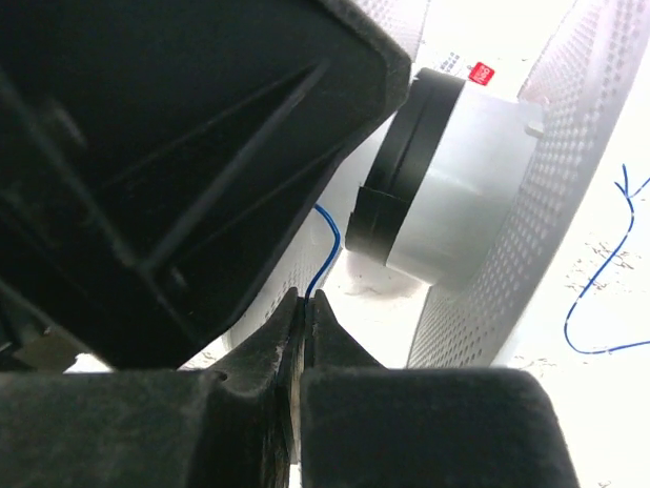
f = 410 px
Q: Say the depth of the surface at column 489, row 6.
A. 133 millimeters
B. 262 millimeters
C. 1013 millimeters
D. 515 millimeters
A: B
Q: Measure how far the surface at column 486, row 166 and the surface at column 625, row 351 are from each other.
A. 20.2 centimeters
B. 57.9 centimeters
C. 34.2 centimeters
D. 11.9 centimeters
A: A
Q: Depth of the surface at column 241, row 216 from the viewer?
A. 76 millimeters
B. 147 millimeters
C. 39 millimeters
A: A
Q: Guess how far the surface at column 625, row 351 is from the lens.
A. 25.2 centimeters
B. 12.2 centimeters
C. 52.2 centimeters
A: A
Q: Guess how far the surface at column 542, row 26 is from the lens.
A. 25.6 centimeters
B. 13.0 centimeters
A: A
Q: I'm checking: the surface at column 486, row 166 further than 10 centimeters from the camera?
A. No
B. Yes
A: B
